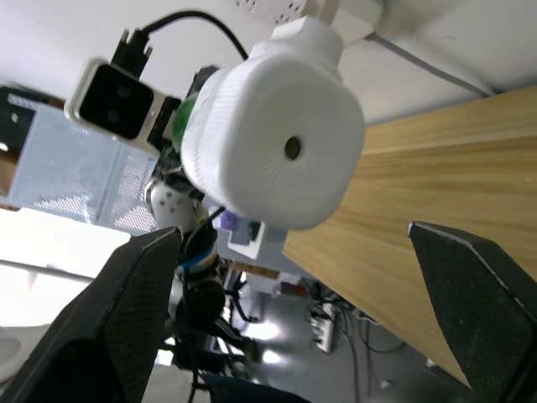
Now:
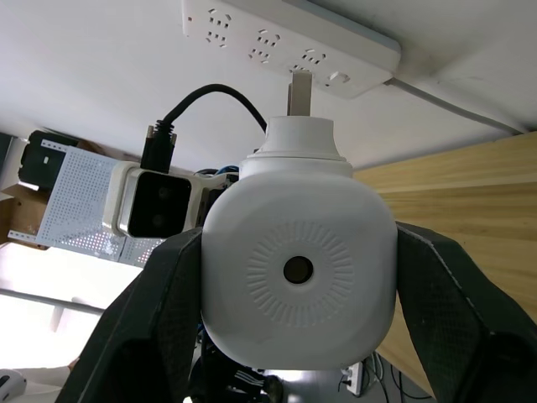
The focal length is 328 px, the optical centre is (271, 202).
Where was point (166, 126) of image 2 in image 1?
moved
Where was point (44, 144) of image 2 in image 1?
[11, 101]
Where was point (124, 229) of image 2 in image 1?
moved
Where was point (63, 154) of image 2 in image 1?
[33, 112]
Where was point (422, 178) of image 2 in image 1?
[397, 140]
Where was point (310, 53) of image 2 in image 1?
[296, 2]
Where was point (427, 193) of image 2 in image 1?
[401, 154]
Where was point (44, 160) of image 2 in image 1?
[11, 118]
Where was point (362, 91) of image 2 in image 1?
[344, 46]
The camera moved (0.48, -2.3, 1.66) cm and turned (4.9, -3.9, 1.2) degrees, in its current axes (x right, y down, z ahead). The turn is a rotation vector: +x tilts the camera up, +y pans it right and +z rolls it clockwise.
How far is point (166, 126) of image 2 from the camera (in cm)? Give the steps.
In image 1: it moved, so can't triangulate
Depth by eye ≈ 21.8 cm
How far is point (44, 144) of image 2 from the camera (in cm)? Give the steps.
In image 1: (11, 101)
Lens distortion: too large to triangulate
Depth by eye ≈ 120.6 cm
